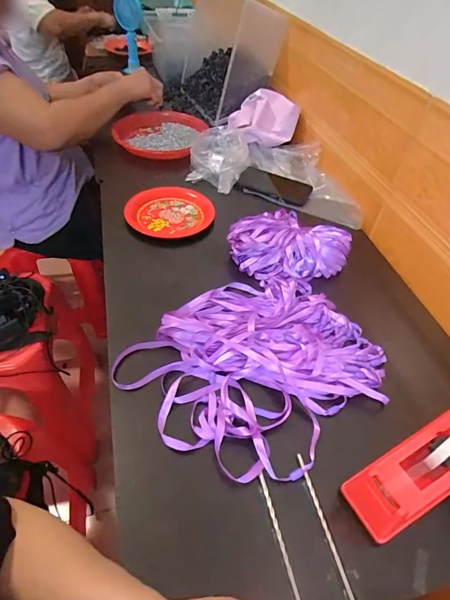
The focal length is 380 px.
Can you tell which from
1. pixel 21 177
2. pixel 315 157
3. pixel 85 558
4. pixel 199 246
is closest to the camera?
pixel 85 558

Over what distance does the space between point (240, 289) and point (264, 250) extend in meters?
0.078

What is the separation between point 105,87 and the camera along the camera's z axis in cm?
100.5

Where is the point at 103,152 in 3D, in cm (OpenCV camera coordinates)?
(-33.4, -40.5, 103.4)

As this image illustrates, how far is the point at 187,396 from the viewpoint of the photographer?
0.468 metres

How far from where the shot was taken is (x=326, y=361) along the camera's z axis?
1.651 ft

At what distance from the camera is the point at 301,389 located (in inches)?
18.99

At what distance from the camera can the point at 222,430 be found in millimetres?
435

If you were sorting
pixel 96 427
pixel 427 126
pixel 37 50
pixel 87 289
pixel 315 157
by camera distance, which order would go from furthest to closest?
pixel 37 50 > pixel 87 289 > pixel 96 427 > pixel 315 157 > pixel 427 126

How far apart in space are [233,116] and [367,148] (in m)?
0.448

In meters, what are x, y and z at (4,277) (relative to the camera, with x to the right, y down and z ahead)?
(-0.575, -0.058, 0.984)

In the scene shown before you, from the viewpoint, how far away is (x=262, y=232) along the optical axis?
0.643m

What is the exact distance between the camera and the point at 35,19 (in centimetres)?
148.8

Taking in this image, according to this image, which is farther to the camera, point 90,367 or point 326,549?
point 90,367

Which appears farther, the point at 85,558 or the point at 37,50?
the point at 37,50

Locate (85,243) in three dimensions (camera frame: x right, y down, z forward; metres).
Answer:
(-0.405, -0.164, 1.094)

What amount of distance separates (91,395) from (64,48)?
5.106 ft

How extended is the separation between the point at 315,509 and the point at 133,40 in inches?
69.03

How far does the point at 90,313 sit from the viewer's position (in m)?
1.480

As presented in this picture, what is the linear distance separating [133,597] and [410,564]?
0.264 meters

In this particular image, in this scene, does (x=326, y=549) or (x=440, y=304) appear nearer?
(x=326, y=549)

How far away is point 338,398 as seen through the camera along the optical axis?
477mm

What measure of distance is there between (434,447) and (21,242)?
3.573 ft
